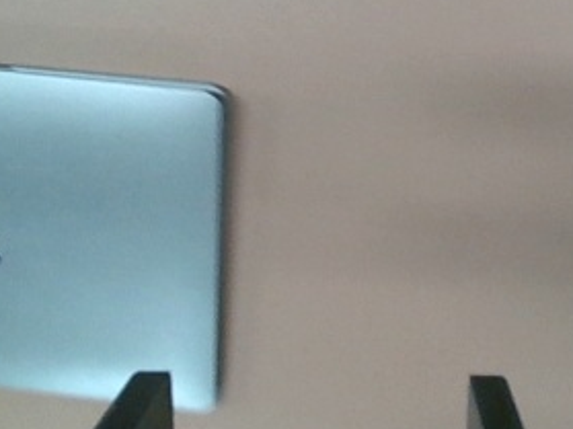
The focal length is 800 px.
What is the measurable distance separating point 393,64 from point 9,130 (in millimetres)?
229

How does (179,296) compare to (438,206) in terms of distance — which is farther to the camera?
(179,296)

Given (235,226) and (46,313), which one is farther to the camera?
(46,313)

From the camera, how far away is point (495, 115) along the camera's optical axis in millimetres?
440

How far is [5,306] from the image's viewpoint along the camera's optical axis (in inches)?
20.76

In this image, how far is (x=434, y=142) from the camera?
1.479 ft

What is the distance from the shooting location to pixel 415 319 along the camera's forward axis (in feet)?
1.613

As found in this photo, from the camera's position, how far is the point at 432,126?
0.448m

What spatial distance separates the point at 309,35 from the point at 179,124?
90 millimetres

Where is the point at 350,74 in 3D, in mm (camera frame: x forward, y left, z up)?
(445, -36, 80)

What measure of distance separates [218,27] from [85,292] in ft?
0.610

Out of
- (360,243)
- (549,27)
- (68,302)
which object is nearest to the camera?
(549,27)

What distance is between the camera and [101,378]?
535 mm

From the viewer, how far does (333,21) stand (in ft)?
1.431

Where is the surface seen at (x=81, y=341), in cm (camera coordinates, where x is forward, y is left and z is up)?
(52.7, 12.7, -7.8)

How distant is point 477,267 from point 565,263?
52 millimetres

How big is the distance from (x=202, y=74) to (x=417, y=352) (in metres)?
0.214

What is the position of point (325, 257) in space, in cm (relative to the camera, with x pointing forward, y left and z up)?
(48.7, -2.5, -2.5)

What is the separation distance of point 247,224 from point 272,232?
0.051 feet

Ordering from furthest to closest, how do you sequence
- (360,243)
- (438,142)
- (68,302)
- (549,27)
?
(68,302) > (360,243) > (438,142) > (549,27)

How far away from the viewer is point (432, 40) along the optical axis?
16.95 inches

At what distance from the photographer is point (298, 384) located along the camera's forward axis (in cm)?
52.1

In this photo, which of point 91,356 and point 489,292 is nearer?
point 489,292
